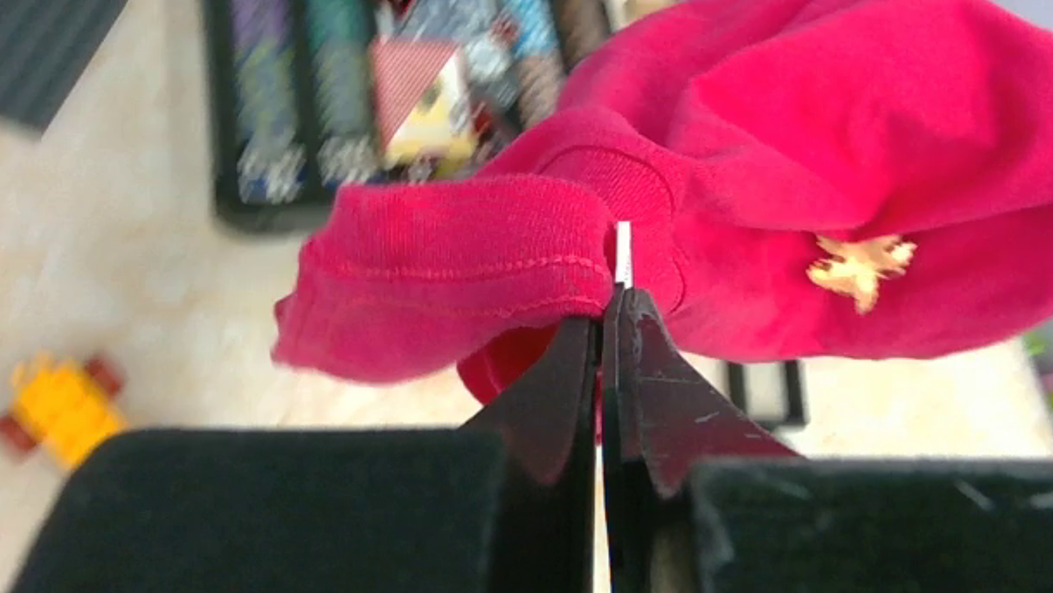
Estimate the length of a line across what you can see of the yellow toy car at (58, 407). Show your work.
Actual span ≈ 5.8 cm
Endpoints: (57, 359), (60, 463)
Span in the image = √((60 - 57)² + (463 - 359)²) = 104 px
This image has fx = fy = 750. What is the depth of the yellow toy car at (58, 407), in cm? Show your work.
Depth = focal length × actual span / span in the image = 750 × 5.8 / 104 = 41.8 cm
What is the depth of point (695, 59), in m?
0.266
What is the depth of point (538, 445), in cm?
7.5
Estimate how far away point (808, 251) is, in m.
0.256
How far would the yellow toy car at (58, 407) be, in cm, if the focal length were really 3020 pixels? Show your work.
Depth = focal length × actual span / span in the image = 3020 × 5.8 / 104 = 168.4 cm
